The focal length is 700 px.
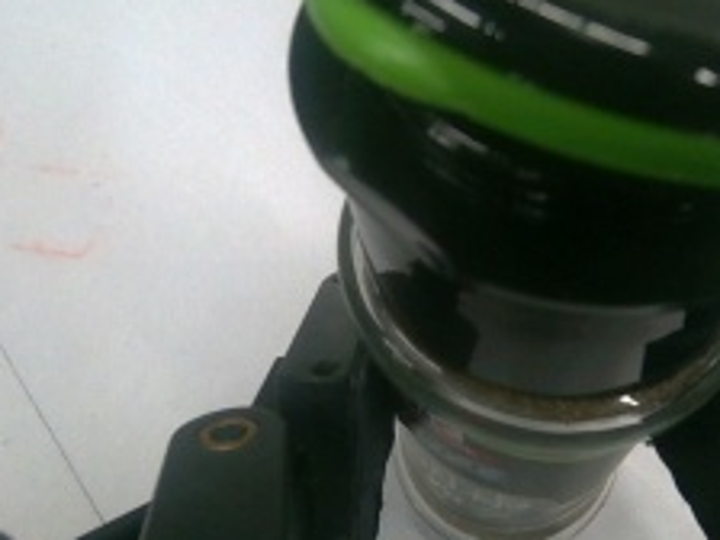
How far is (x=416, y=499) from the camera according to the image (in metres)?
0.120

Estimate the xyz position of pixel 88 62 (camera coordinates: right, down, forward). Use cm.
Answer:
(-7.2, -5.6, 20.1)

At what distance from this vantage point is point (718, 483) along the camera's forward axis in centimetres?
7.3

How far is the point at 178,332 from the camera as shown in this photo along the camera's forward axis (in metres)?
0.157

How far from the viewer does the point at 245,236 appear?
16.7 centimetres

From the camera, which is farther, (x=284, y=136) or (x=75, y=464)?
(x=284, y=136)

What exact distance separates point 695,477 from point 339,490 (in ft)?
0.141

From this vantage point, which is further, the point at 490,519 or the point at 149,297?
the point at 149,297

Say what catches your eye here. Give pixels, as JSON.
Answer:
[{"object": "glass jar", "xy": [535, 425]}, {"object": "black lid", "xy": [615, 56]}]

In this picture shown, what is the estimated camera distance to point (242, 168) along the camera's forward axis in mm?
177

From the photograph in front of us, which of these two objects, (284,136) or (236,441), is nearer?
(236,441)

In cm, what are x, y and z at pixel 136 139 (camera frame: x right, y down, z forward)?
(-5.5, -3.3, 18.6)

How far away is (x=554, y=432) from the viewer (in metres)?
0.061

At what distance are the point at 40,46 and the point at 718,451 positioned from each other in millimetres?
202

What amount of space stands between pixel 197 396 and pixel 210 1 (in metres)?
0.119

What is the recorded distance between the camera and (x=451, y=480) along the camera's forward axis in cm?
8.3

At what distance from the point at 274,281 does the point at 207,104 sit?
2.27 inches

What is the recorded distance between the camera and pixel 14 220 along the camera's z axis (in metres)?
0.178
